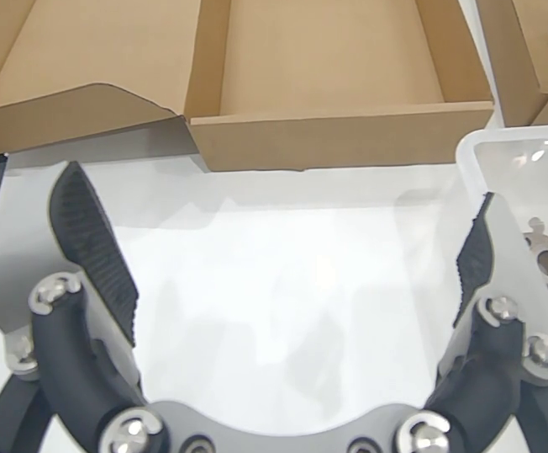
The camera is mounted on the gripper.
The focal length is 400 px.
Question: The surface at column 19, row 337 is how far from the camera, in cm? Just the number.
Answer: 8.8

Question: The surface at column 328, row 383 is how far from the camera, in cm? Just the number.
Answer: 26.2

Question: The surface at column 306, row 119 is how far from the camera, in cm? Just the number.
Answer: 26.7

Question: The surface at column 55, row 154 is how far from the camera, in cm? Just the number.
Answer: 34.0

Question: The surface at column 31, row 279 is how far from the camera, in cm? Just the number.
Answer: 8.6

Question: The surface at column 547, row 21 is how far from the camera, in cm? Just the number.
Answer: 37.3

